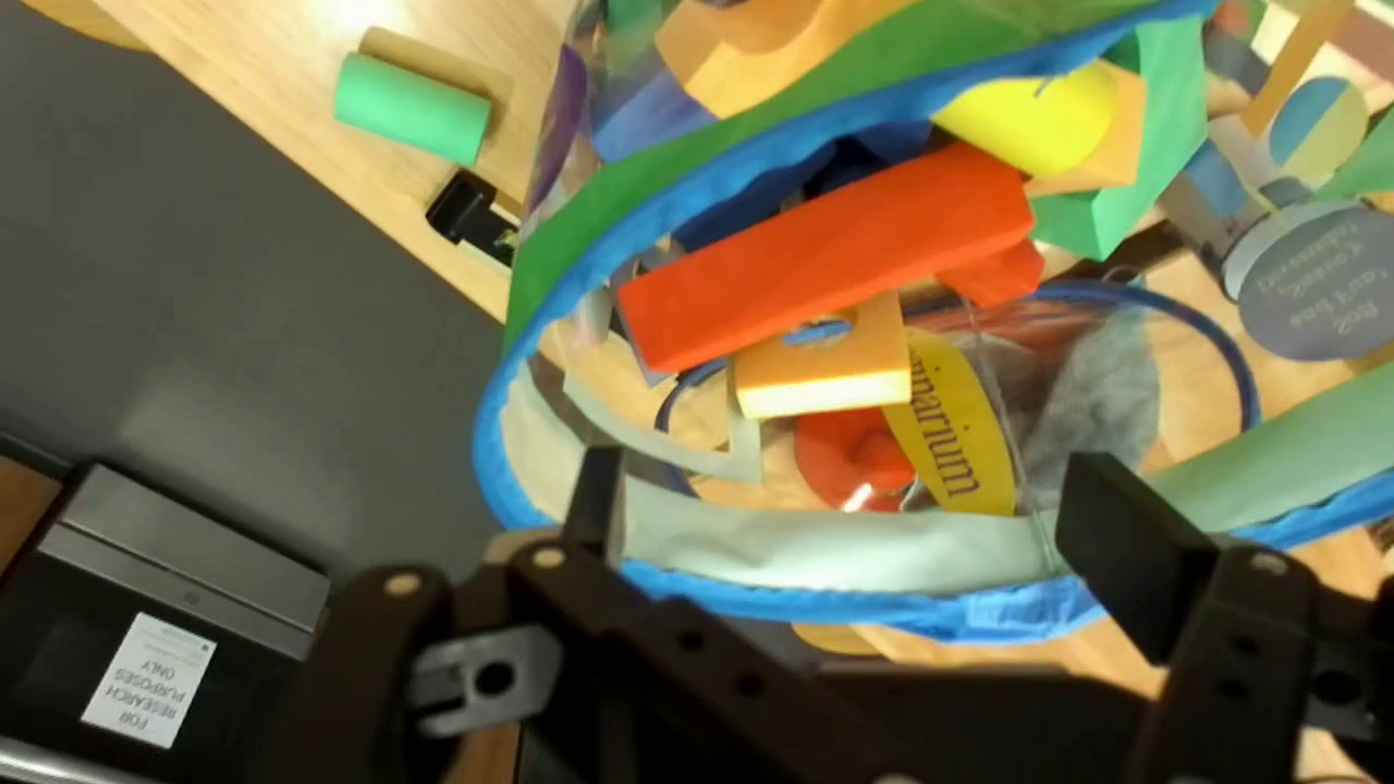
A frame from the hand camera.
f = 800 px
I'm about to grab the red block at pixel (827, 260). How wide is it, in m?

0.041 m

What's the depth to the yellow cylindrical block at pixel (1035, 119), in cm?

26.3 cm

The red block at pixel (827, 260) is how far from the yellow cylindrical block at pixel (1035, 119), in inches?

3.2 in

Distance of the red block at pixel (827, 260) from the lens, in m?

0.296 m

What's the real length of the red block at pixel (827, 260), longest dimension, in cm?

15.2 cm

